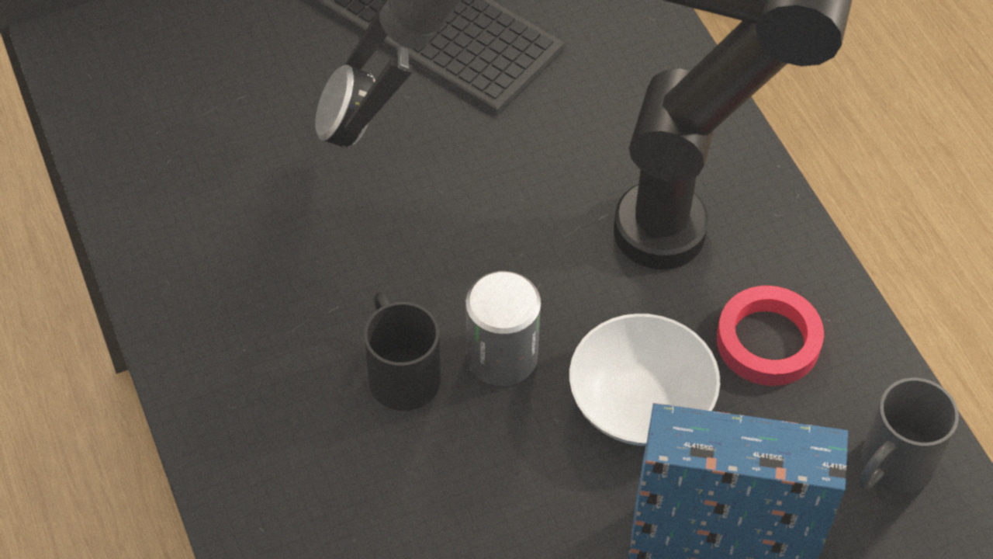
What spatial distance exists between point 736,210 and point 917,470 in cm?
37.8

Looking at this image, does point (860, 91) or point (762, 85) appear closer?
point (762, 85)

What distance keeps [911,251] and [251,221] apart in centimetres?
135.9

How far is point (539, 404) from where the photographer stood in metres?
1.751

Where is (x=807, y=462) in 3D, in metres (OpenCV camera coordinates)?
(0.269, 0.158, 1.479)

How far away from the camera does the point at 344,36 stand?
6.661 ft

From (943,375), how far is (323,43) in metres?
1.219

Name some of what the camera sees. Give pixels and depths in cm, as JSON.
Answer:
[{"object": "box", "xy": [736, 487], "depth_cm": 149.1}, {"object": "bowl", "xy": [641, 373], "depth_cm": 176.8}]

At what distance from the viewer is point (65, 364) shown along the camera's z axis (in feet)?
8.868

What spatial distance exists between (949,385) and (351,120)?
1298 millimetres

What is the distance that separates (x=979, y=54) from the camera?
3.086m

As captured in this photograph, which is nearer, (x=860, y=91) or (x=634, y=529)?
(x=634, y=529)

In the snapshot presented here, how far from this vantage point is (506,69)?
78.18 inches

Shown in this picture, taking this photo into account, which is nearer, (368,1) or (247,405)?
(247,405)

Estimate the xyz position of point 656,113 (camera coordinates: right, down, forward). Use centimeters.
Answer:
(15.8, -16.3, 168.4)

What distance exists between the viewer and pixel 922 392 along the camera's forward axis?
5.486ft

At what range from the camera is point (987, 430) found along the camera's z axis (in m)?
2.652

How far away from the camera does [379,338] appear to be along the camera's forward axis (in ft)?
5.724
